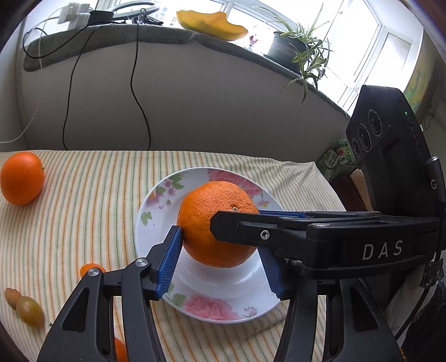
[request] Say the depth of the white flowered plate at [150, 205]. In centimeters, please. Just the number.
[reply] 15.8
[request] Next, the distance between pixel [125, 107] and the white flowered plate at [150, 205]. In centimeters, please. Just the number.
[reply] 29.8
[request] How far does the camera sit from pixel [125, 107] in centimeters? Just the number.
[reply] 32.3
[request] How far from the camera would you say pixel [251, 167] is in centimeters? Just the number.
[reply] 30.3
[request] From where this photo was taken, how far away is pixel [179, 216] in centimeters? Just the number.
[reply] 12.6
[request] Which is closer: pixel [174, 155], pixel [145, 144]?
[reply] pixel [174, 155]
[request] Can you tell how far pixel [341, 203] is from the camera in centimeters? Just the number.
[reply] 33.3
[request] Looking at this photo, what's the depth of pixel [260, 287] in centimeters? Just the number.
[reply] 14.9
